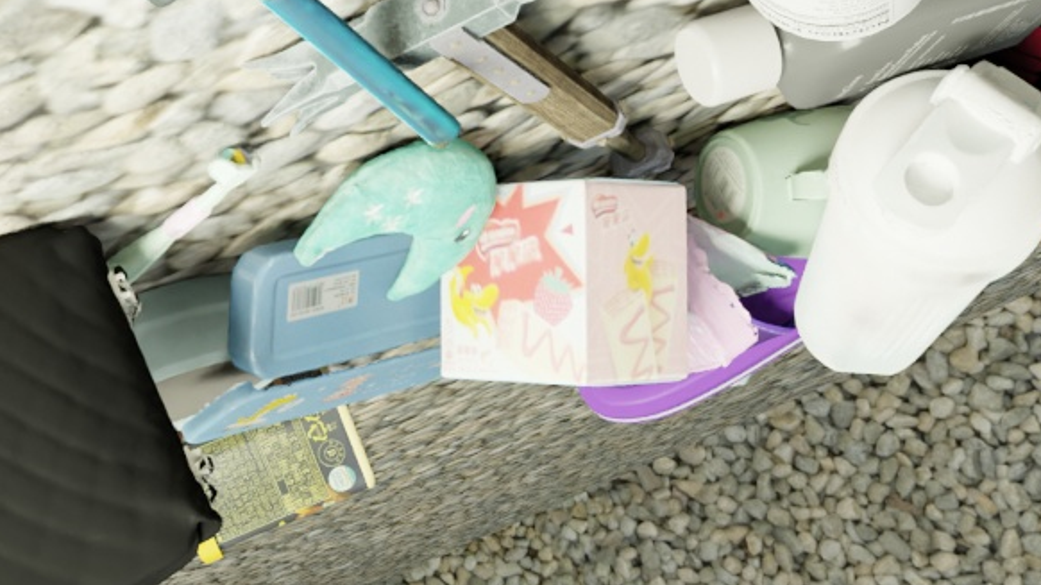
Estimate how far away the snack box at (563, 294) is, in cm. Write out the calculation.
Edge pixels: (441, 282), (688, 282)
Physical size ~ 11.8 cm
Apparent size = 688 - 441 = 247 px
Focal length ~ 1640 px
Depth = focal length * physical size / apparent size = 1640 * 11.8 / 247 = 78.3 cm
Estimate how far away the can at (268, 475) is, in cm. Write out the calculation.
Edge pixels: (199, 541), (369, 488)
Physical size ~ 10.0 cm
Apparent size = sqrt((369 - 199)**2 + (541 - 488)**2) = 178 px
Depth = focal length * physical size / apparent size = 1640 * 10.0 / 178 = 92.1 cm
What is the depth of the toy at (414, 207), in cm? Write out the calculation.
Edge pixels: (294, 256), (493, 168)
Physical size ~ 9.6 cm
Apparent size = sqrt((493 - 294)**2 + (256 - 168)**2) = 218 px
Depth = focal length * physical size / apparent size = 1640 * 9.6 / 218 = 72.2 cm
